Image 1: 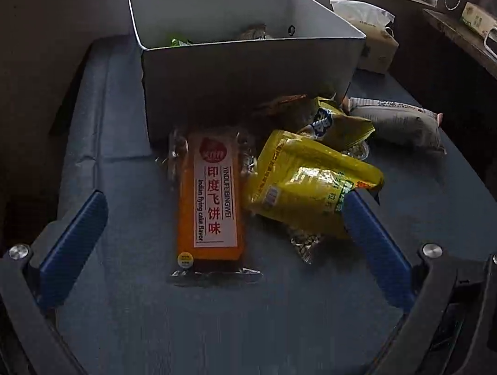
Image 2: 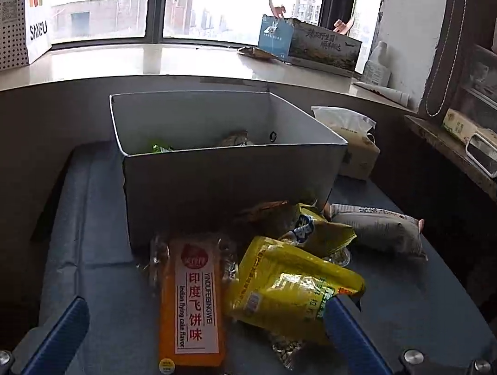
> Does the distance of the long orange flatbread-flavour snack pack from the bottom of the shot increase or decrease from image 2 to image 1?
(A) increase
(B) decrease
(A) increase
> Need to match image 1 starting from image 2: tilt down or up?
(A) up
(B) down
(B) down
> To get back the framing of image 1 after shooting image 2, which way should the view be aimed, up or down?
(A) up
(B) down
(B) down
